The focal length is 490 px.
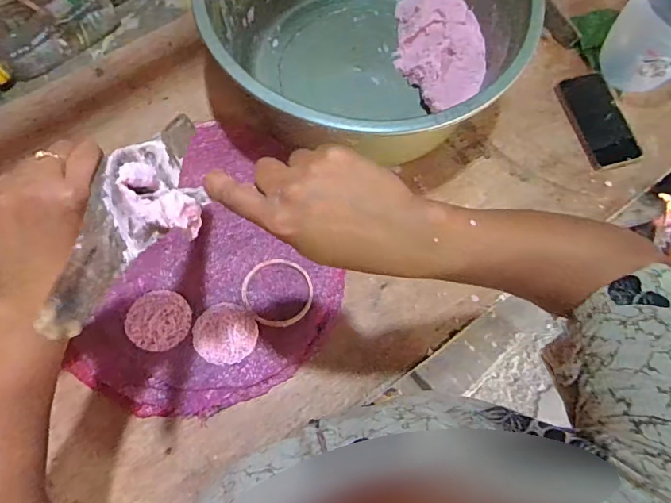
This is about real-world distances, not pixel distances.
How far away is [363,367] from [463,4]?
1.788 feet

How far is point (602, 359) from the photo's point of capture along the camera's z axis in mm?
317

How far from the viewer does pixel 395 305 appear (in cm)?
63.2

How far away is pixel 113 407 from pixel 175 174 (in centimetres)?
32.0

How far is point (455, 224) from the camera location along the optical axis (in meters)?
0.318

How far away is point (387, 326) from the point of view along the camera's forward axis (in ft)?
2.070

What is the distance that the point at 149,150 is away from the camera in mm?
395

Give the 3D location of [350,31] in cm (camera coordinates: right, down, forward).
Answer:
(2.4, -34.7, 77.5)

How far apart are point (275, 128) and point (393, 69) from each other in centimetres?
20.4

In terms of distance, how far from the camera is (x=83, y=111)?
0.722 meters

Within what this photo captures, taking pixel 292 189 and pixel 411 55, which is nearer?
pixel 292 189

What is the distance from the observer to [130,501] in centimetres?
54.6

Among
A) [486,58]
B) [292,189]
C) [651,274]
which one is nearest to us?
[292,189]

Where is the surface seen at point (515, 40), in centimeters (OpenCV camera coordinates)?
(23.0, -26.9, 62.4)

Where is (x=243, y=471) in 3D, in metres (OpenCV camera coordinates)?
(-0.070, 0.168, 0.373)

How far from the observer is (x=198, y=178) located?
67.2 centimetres

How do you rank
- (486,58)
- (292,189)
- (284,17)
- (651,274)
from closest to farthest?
(292,189) → (651,274) → (486,58) → (284,17)

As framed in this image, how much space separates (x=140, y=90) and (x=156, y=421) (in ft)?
1.565

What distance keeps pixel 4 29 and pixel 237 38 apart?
1.387ft

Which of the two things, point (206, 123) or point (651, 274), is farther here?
point (206, 123)

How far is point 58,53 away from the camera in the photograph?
2.733 ft

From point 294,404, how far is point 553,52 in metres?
0.668

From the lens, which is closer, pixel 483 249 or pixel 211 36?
pixel 483 249
